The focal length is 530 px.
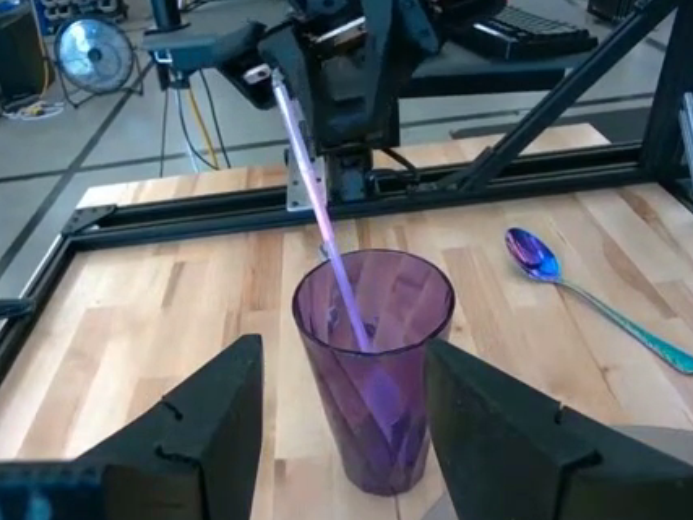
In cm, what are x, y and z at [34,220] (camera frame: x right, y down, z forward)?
(-151.5, -19.5, 241.9)

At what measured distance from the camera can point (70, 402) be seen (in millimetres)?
451

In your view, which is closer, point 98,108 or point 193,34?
point 193,34

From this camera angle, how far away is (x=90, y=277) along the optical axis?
1.977 ft

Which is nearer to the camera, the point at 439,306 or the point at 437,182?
the point at 439,306

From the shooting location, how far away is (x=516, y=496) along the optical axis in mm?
71

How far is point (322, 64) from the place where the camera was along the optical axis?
35.0 cm

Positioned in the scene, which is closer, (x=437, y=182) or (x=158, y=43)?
(x=437, y=182)

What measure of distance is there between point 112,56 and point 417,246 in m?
3.49

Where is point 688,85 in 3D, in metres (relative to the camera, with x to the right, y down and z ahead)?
(0.360, -0.185, 0.587)

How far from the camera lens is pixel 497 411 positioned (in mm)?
75

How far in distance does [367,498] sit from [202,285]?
0.30 meters

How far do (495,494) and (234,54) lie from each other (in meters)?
0.34

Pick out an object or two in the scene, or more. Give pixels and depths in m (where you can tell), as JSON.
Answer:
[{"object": "iridescent spoon", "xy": [588, 296], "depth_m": 0.505}, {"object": "pink utensil handle", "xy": [318, 197]}]

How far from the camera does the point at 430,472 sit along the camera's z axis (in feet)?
1.24

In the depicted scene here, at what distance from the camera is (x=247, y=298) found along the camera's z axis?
1.794ft

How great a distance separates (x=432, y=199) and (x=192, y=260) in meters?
0.30

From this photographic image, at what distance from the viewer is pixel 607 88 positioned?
288.9 centimetres
